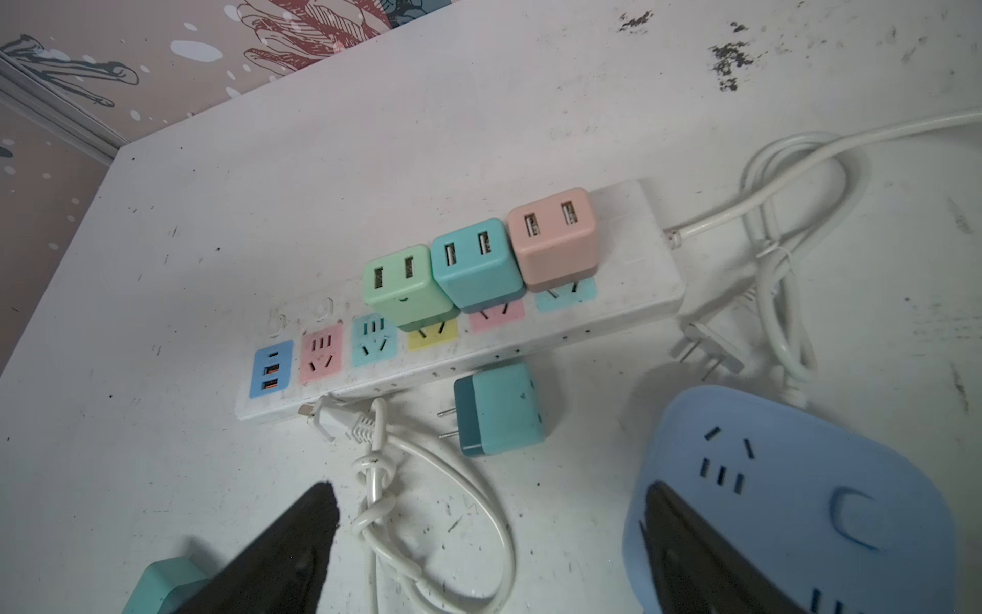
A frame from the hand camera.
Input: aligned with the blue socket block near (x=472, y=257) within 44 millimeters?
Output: yep
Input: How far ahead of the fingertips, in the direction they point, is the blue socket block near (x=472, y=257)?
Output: Still 99 millimeters.
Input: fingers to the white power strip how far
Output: It's 147 millimeters.
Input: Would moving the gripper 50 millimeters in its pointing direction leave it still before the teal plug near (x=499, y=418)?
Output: yep
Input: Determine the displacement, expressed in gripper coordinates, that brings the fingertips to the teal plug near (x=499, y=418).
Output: The gripper should go 7 millimeters right, 49 millimeters down and 78 millimeters forward.
